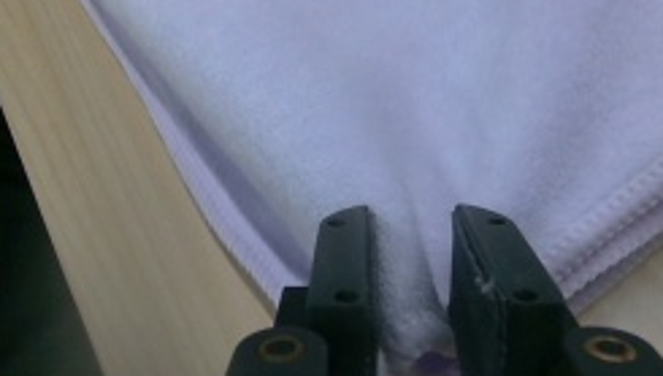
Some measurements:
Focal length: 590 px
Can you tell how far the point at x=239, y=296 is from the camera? The depth is 16.3 centimetres.
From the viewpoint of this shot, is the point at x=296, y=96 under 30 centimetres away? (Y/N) Y
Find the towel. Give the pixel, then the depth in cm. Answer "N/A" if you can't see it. x=493, y=44, 15.0 centimetres
